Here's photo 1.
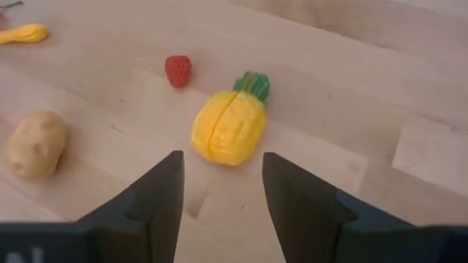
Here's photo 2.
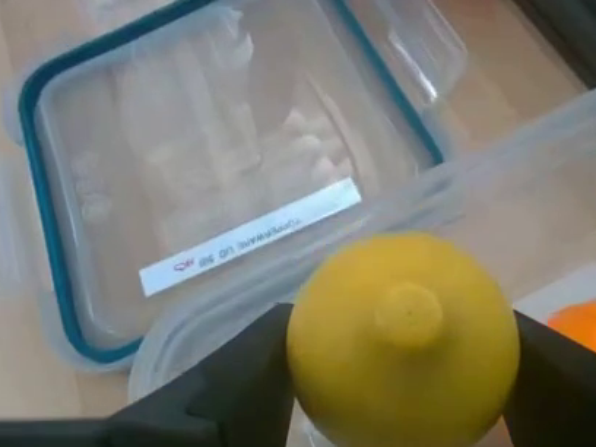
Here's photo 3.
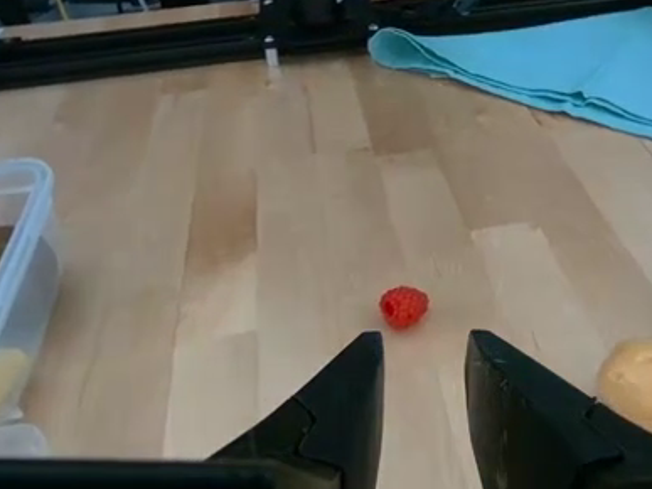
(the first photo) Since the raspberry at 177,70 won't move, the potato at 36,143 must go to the right in the image to meet it.
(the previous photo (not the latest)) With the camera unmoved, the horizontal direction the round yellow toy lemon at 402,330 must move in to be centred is left.
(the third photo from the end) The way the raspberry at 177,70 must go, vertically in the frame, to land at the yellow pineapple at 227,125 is down.
